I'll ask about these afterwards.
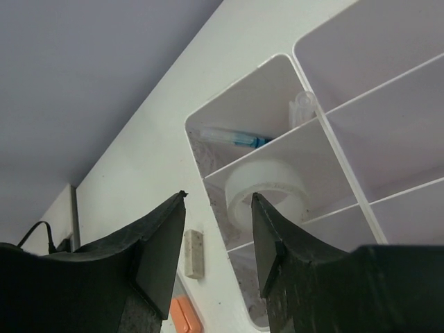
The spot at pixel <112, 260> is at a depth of 60 millimeters.
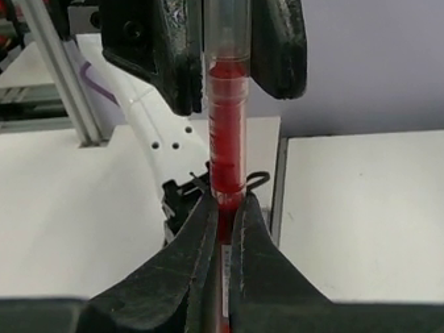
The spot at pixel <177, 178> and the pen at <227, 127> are 379 millimeters apart.
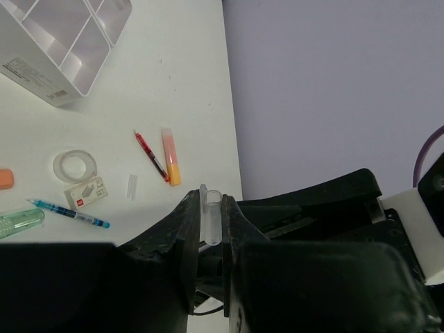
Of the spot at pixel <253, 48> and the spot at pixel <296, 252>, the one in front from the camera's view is the spot at pixel <296, 252>.
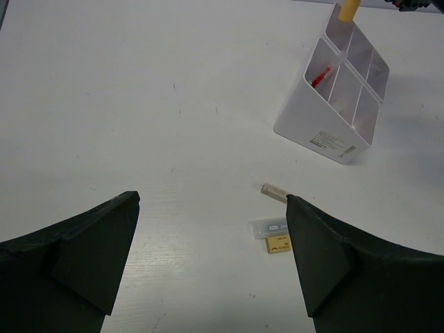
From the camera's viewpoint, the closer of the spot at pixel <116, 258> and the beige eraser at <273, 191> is the spot at pixel <116, 258>.
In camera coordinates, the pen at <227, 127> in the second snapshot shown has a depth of 112 millimeters.
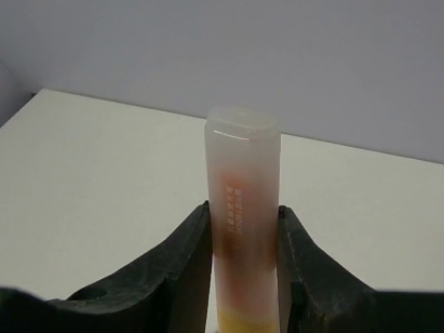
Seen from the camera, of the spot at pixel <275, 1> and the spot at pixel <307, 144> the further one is the spot at pixel <307, 144>.
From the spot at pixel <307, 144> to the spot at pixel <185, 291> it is 359 millimeters.
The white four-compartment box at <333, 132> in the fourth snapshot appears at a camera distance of 411 millimeters.
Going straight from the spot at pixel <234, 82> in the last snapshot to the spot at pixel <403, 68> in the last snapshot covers 176 millimeters.
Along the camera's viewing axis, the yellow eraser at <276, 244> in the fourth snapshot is 385 millimeters out.
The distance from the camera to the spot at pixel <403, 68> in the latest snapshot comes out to 317 millimeters.
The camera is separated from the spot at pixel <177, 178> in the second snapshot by 488 millimeters.
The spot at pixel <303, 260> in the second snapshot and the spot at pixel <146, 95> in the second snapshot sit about 255 millimeters from each other.
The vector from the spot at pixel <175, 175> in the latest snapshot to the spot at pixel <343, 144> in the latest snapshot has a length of 182 millimeters.
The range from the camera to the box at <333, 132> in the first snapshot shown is 153 millimeters.
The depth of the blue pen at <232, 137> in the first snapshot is 225 millimeters.
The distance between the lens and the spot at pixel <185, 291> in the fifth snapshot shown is 94 millimeters.
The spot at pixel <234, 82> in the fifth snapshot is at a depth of 436 millimeters.
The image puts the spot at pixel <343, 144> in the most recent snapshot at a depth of 420 millimeters.
